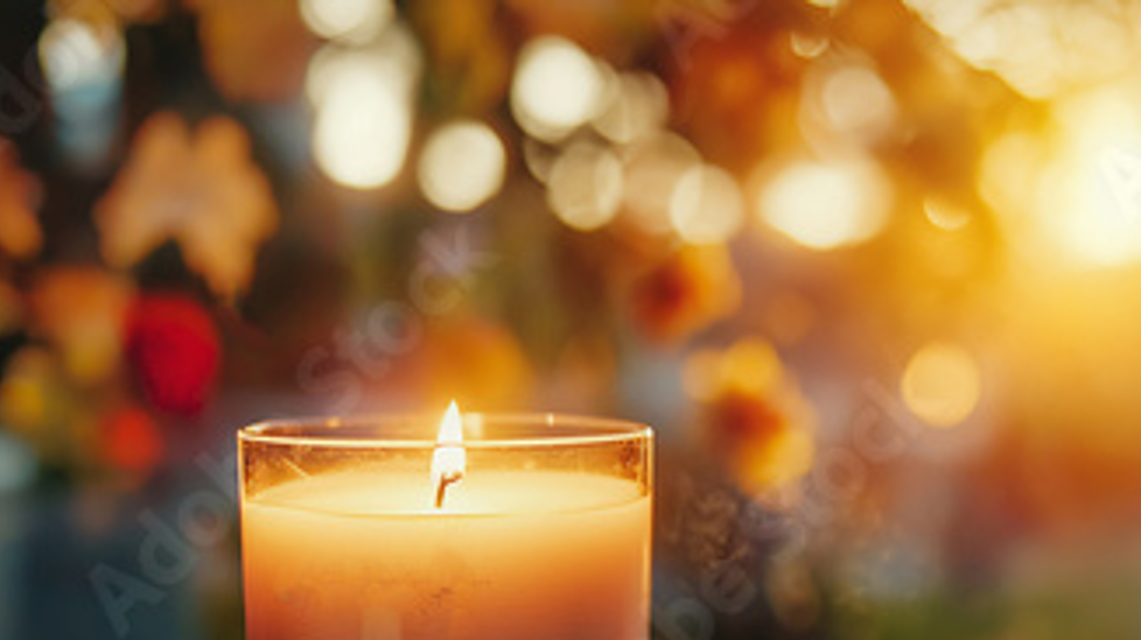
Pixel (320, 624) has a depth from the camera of 37 centimeters.
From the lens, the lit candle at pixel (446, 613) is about 36 centimeters away.
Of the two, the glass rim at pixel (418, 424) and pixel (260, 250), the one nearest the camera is the glass rim at pixel (418, 424).
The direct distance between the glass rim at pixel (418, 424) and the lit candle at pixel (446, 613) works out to 7 centimeters.
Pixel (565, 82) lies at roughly 58 centimeters from the camera.
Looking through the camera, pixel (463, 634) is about 36 centimeters away.
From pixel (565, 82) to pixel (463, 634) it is 26 centimeters.
